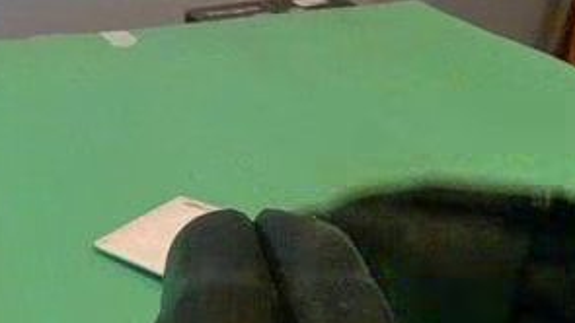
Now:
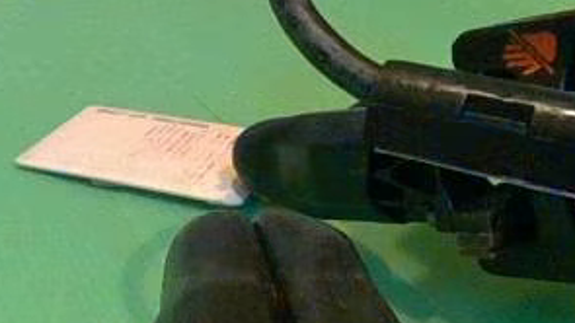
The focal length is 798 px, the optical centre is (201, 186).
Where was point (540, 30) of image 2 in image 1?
moved
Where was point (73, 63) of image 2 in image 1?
[146, 146]
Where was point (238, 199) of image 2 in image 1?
hidden
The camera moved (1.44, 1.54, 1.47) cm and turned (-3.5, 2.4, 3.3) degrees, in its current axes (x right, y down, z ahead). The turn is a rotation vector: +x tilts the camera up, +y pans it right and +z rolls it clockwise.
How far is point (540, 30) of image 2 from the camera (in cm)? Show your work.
Same point in image 1: it moved, so can't triangulate
Depth ≈ 17.3 cm
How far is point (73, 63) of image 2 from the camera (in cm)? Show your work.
Same point in image 1: (146, 146)
Lens distortion: small
With the camera's turn undone = (146, 146) rotated by (3.5, -2.4, -3.3) degrees = (108, 101)
Shift in y = 101 − 63 = 38 px
Pixels from centre = 101 − 186 = -85 px
Depth = (focal length × move down − pixels from centre × move ahead) ÷ shift = (798 × 1.54 − (-85) × 1.47) ÷ 38 = (1228.92 − (-124.95)) ÷ 38 = 1353.87 ÷ 38 = 35.6 cm
